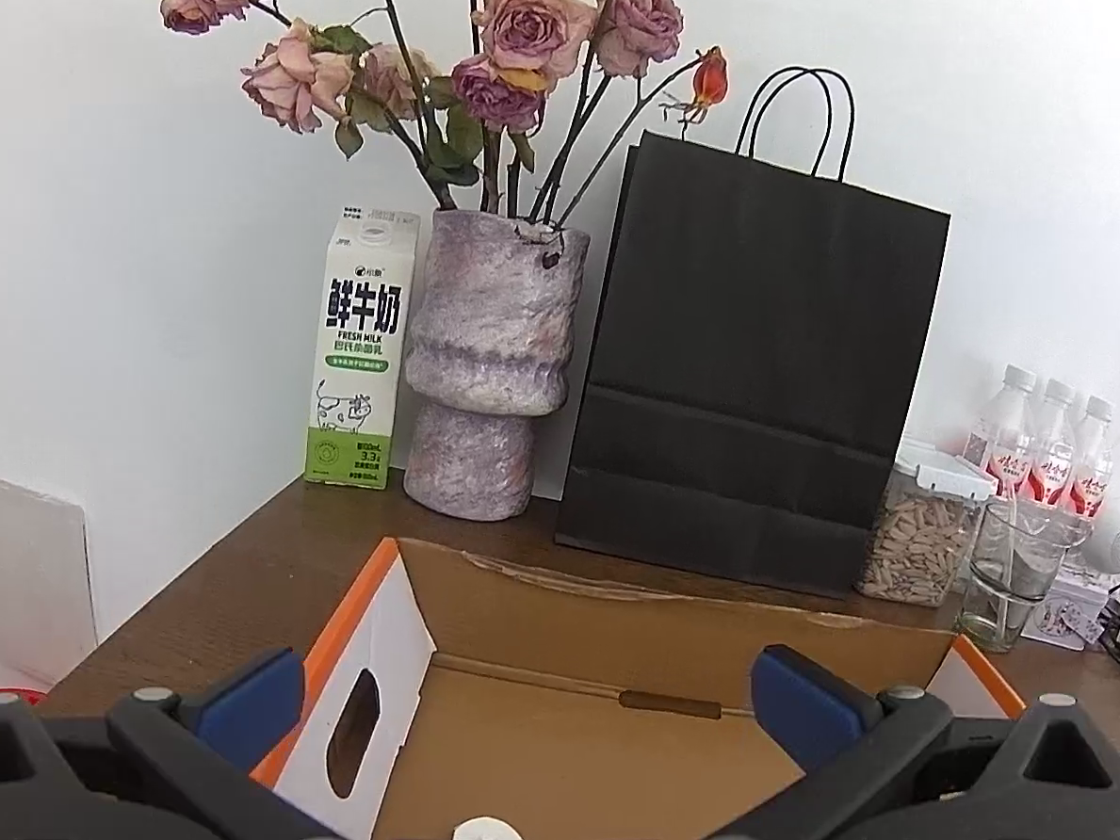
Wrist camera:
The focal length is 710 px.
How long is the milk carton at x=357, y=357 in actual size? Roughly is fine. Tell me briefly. I'd say 24 cm.
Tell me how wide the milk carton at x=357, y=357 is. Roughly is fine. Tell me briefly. 7 cm wide.
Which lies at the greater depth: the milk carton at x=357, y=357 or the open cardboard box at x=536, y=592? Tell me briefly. I think the milk carton.
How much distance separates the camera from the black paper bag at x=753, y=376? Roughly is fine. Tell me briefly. Approximately 51 cm.
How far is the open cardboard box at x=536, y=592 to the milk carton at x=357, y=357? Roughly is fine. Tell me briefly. ~29 cm
